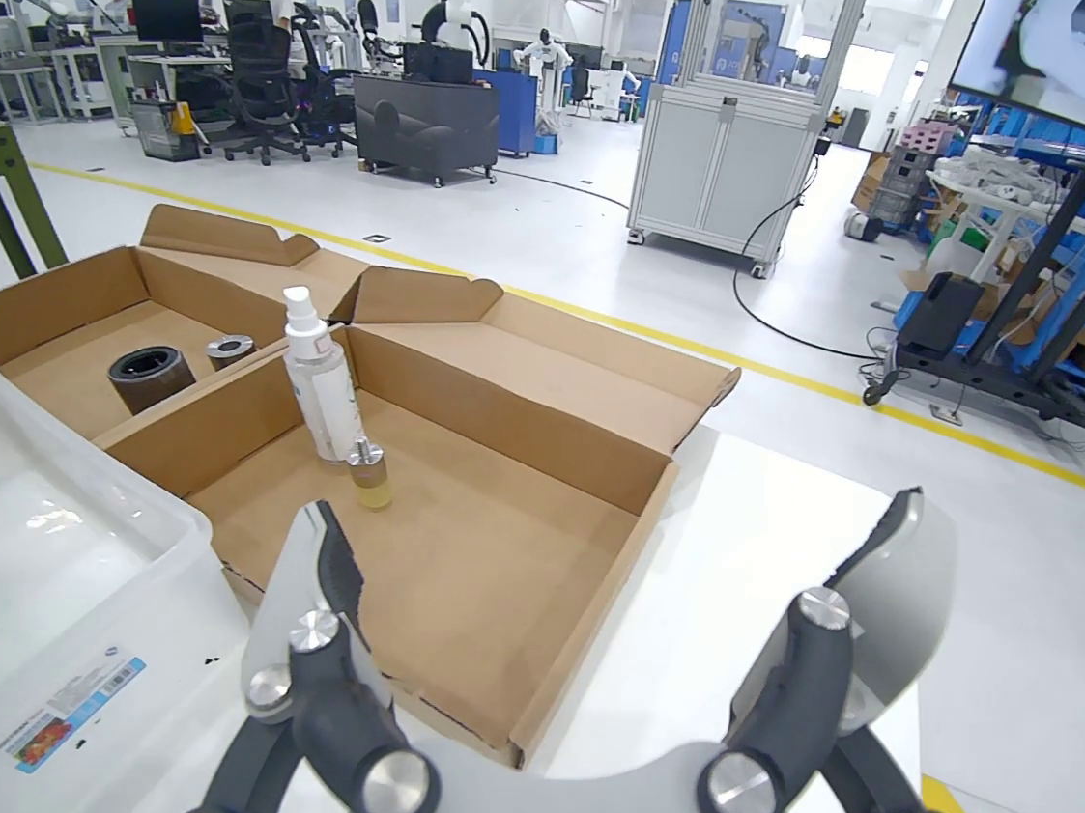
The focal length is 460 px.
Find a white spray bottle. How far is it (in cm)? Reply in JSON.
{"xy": [318, 387], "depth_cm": 33.1}
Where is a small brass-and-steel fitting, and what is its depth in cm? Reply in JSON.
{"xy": [371, 478], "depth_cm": 33.7}
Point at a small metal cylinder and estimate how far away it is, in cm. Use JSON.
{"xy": [230, 350], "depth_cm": 39.1}
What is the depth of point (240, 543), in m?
0.32
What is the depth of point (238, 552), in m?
0.31
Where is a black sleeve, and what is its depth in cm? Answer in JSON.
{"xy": [150, 377], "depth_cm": 32.8}
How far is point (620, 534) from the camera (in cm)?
36.8
